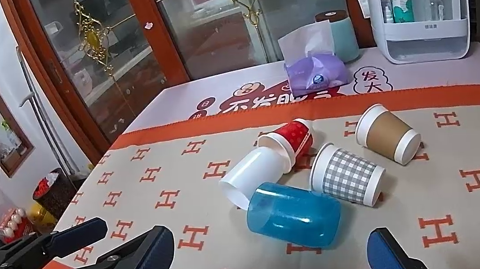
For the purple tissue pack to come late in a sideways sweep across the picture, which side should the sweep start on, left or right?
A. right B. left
B

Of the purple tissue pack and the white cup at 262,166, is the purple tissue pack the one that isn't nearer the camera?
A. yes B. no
A

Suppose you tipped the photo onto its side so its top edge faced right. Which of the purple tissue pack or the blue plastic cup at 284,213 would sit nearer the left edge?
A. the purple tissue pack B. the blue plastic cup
B

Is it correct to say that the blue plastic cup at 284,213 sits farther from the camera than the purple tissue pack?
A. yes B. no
B

